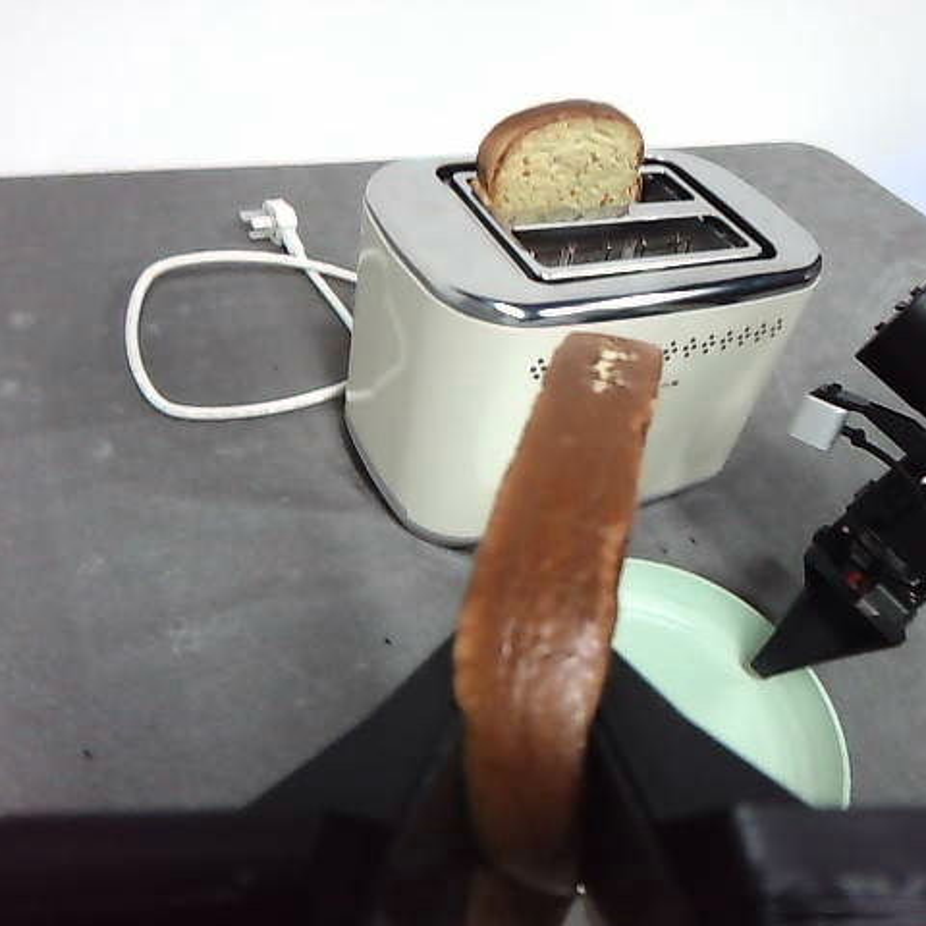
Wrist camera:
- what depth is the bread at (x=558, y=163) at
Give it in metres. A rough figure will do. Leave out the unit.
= 0.47
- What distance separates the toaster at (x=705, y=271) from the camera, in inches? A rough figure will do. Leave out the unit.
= 18
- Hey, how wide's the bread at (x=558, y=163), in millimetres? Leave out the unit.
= 61
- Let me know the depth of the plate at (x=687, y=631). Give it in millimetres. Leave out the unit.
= 482
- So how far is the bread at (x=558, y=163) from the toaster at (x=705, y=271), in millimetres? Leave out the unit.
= 99
